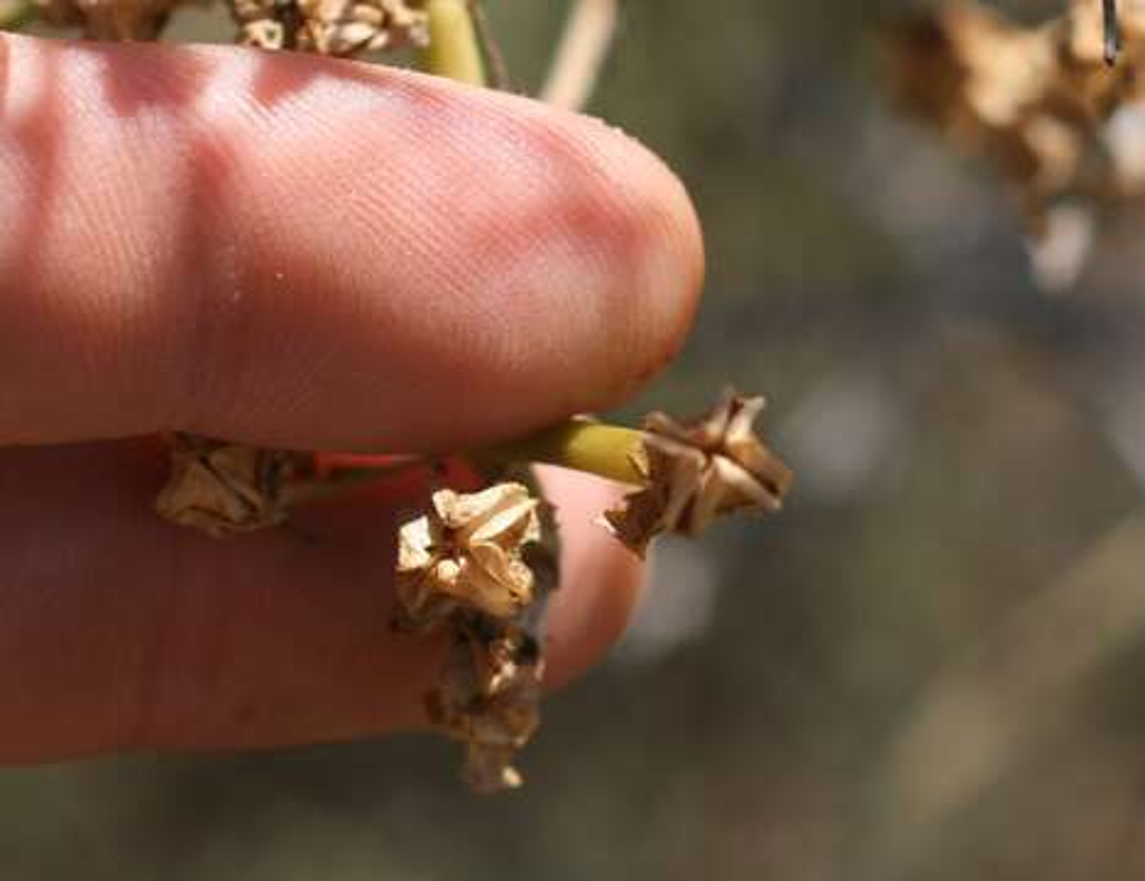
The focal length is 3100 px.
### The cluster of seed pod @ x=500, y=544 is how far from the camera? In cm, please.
Depth: 13.0 cm.

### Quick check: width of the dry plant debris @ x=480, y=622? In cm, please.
About 0.6 cm across.

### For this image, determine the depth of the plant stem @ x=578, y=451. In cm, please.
Its depth is about 13.3 cm.

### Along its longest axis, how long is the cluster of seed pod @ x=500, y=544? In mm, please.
I make the cluster of seed pod @ x=500, y=544 about 26 mm.

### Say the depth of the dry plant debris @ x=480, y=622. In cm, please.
Somewhere near 13.5 cm.

